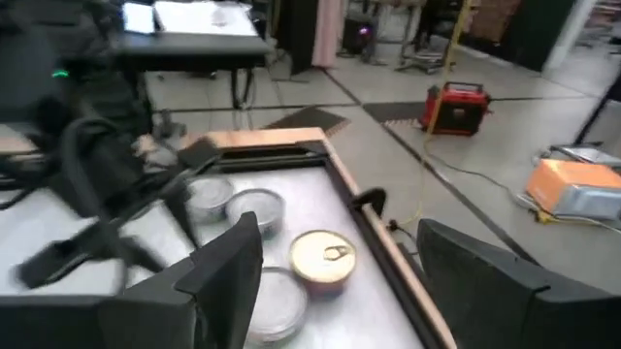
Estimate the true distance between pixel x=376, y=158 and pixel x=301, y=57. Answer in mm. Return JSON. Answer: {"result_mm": 1817}
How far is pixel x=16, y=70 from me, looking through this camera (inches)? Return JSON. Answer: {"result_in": 7.8}
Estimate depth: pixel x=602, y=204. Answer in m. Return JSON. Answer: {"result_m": 1.919}
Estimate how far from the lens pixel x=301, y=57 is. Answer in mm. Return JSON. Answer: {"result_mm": 3581}
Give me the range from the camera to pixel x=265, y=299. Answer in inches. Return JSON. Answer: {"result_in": 13.9}
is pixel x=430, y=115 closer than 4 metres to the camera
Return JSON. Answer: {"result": true}
